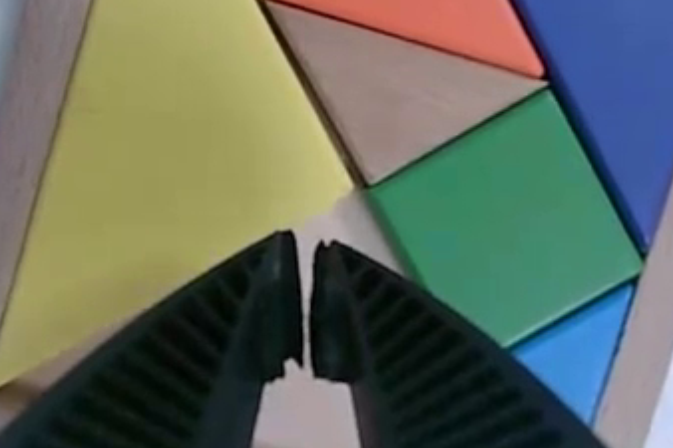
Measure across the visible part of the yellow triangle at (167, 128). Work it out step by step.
True span ≈ 5.1 cm
Edge pixels: (66, 100), (354, 182)
Span in pixels = sqrt((354 - 66)^2 + (182 - 100)^2) = 299 px
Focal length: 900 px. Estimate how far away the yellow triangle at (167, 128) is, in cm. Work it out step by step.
Depth = focal length * true span / span in pixels = 900 * 5.1 / 299 = 15.4 cm
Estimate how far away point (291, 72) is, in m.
0.154
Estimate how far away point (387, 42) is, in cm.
15.3
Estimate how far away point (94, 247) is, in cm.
15.5
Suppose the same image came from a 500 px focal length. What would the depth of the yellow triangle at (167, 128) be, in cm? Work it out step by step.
Depth = focal length * true span / span in pixels = 500 * 5.1 / 299 = 8.5 cm
